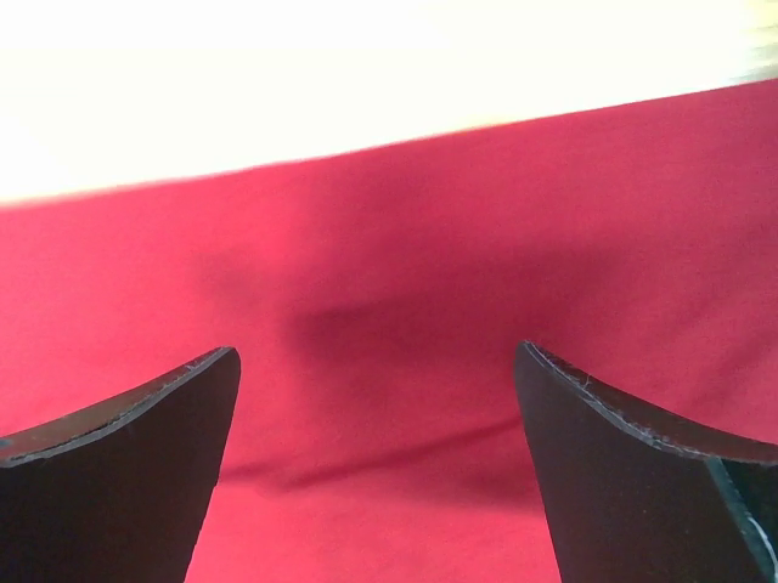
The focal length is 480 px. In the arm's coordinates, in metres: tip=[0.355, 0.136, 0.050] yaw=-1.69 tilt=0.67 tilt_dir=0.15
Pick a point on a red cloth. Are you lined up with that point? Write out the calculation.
Red cloth: pixel (377, 282)
Where the gripper would land if it went straight down: (391, 332)
Error right in the image ≈ -0.004 m
Error up in the image ≈ 0.018 m
Image right, in the arm's axes = (cos(yaw), sin(yaw)) = (cos(-1.69), sin(-1.69)) = (-0.119, -0.993)
Image up, in the arm's axes = (-sin(yaw), cos(yaw)) = (0.993, -0.119)
Move = error right · image right + error up · image up = -0.004 · (-0.119, -0.993) + 0.018 · (0.993, -0.119) = (0.018, 0.002) m
Goal = tip + move = (0.355, 0.136) + (0.018, 0.002) = (0.373, 0.138) m
Length of the move = √(0.018² + 0.002²) = 0.018 m
Lined up (within 0.02 m)? 0.018 < 0.02, so yes
